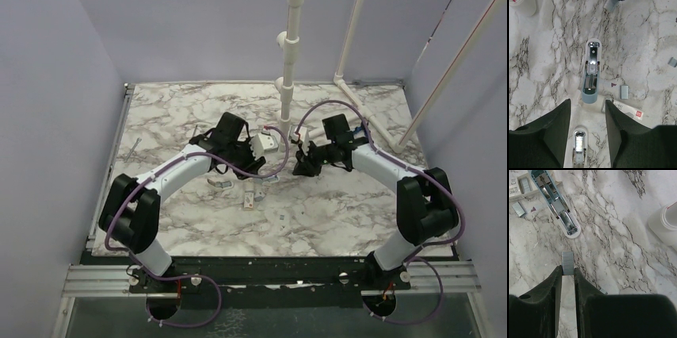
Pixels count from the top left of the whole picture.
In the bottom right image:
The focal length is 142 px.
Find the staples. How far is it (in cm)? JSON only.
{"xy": [568, 263], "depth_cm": 14.8}
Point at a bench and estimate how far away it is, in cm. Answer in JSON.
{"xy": [620, 244], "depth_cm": 21.7}
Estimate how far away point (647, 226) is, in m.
0.213
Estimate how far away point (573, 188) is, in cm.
22.6
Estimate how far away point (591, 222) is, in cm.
22.2
